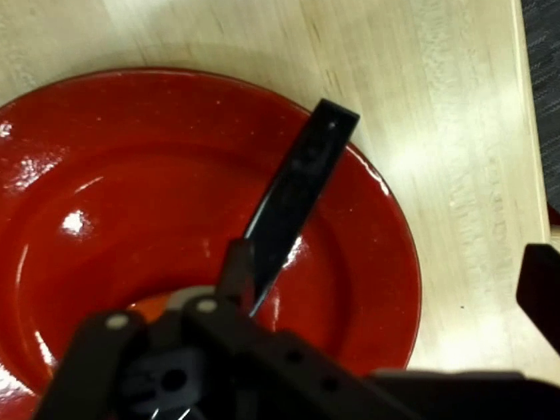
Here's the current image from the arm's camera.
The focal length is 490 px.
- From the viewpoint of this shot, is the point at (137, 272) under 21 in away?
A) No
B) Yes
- B
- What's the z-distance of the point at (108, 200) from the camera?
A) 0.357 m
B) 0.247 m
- B
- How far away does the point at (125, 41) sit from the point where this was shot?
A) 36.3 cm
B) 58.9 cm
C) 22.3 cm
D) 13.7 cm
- C
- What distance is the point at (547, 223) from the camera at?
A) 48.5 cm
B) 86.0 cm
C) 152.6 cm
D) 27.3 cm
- D
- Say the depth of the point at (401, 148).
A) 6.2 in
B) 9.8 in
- B
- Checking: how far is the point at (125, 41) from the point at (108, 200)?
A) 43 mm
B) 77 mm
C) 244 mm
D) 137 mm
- B
